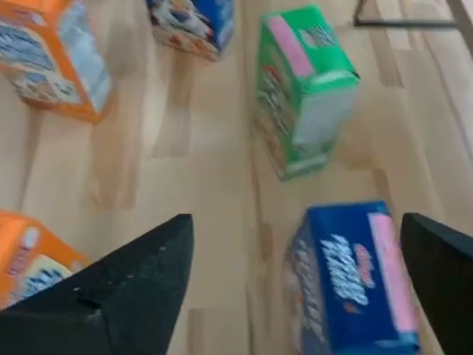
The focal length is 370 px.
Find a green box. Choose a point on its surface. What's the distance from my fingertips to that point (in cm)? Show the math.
Where the fingertips would meet: at (307, 233), depth ≈ 10.9 cm
Green box: at (308, 80), depth ≈ 22.4 cm
Forward = object depth − fingertip depth = 22.4 − 10.9 = 11.5 cm
Right of the fingertips ≈ 1.2 cm
Down from the fingertips ≈ -7.2 cm
Distance = √(forward² + right² + down²) = √(11.5² + 1.2² + (-7.2)²) = 13.6 cm
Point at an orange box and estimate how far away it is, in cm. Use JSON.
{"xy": [16, 1], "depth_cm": 23.4}
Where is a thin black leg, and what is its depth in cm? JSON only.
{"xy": [404, 23], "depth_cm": 44.2}
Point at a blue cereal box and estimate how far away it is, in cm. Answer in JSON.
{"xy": [348, 291], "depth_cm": 16.5}
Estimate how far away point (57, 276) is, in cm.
20.7
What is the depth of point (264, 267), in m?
0.292
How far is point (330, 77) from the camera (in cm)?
22.5
